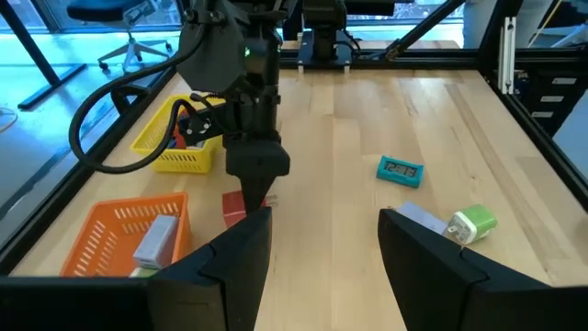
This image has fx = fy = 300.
**Question:** Horizontally, relative to the clock, is the yellow bin at pixel (178, 160) left or right in the picture?
A: left B: right
**Answer:** A

**Question:** Given that the orange bin at pixel (119, 220) won't move, must the clock go left or right to reach it?
A: left B: right
**Answer:** A

**Question:** So the gripper's too far from the orange bin at pixel (119, 220) — which way should it move in the image, up or down?
A: up B: down
**Answer:** B

